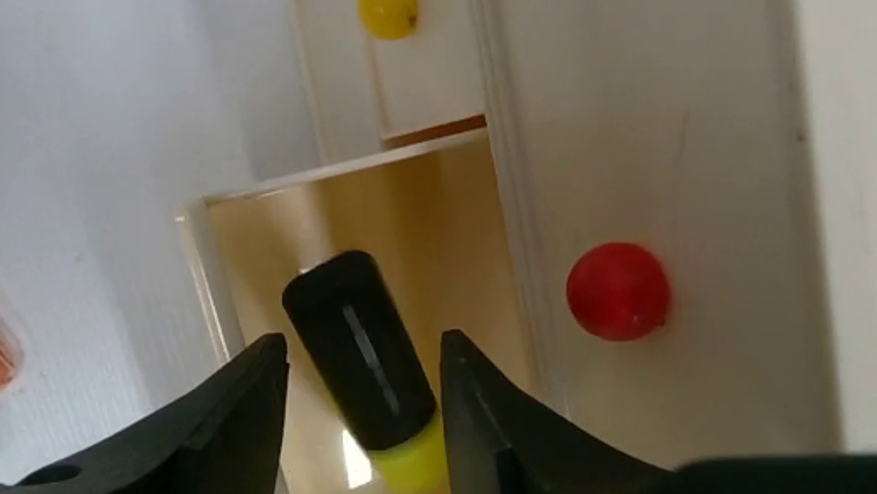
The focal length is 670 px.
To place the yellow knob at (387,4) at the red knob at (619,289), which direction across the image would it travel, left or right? right
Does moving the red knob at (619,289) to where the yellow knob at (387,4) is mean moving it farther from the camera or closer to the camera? farther
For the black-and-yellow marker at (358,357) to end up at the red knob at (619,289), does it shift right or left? right
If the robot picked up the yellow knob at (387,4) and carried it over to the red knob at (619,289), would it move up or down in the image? down
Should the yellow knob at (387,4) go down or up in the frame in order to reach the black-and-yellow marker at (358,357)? down
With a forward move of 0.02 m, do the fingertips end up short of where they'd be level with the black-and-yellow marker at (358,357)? No.
